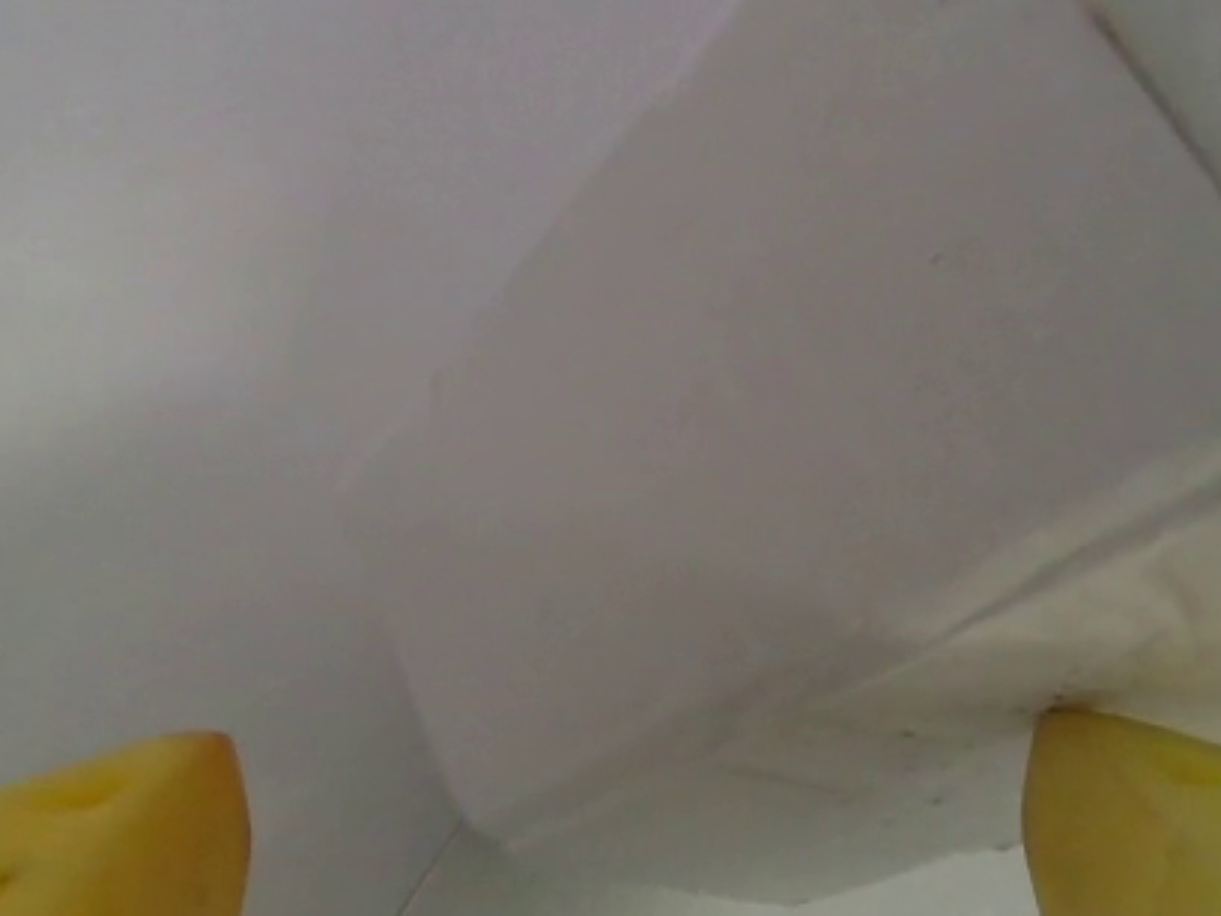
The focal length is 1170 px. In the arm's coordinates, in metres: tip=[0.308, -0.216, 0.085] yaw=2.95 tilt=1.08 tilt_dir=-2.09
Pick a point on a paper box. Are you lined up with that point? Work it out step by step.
Paper box: at (912, 407)
Where the gripper would land, going straight down: (327, 875)
Offset right in the picture ≈ 0.004 m
Offset up in the picture ≈ 0.021 m
Picture right, in the arm's axes = (cos(yaw), sin(yaw)) = (cos(2.95), sin(2.95)) = (-0.982, 0.190)
Picture up, in the arm's axes = (-sin(yaw), cos(yaw)) = (-0.190, -0.982)
Move = offset right · picture right + offset up · picture up = 0.004 · (-0.982, 0.190) + 0.021 · (-0.190, -0.982) = (-0.008, -0.020) m
Target = tip + move = (0.308, -0.216) + (-0.008, -0.020) = (0.300, -0.236) m
Distance to move = √((-0.008)² + (-0.020)²) = 0.022 m
Lined up (within 0.02 m)? 0.022 ≥ 0.02, so no
